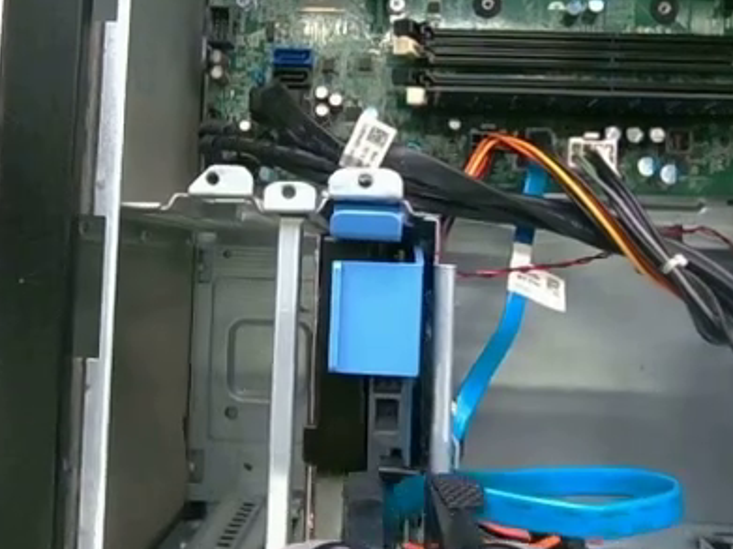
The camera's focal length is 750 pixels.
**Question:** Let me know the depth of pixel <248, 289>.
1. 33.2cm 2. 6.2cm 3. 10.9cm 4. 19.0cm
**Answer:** 1

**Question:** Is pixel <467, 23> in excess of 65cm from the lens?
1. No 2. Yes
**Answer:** 1

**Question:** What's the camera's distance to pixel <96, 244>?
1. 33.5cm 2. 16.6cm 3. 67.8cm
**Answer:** 2

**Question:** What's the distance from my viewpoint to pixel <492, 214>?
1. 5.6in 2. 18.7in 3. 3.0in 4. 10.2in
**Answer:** 4

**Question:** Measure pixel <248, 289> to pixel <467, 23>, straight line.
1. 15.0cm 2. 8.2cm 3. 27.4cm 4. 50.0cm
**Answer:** 1

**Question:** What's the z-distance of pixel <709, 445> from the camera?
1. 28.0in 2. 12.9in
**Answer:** 2

